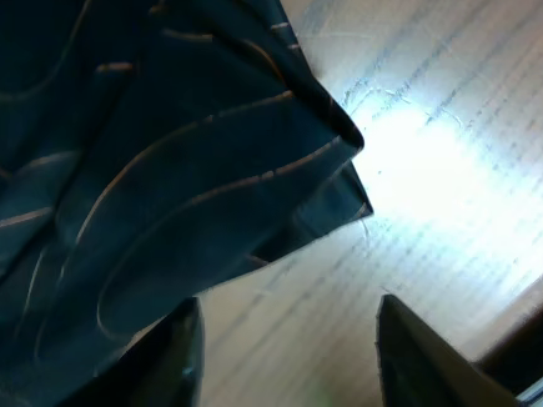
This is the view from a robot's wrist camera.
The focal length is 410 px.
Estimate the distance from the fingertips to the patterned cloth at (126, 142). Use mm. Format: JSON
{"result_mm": 69}

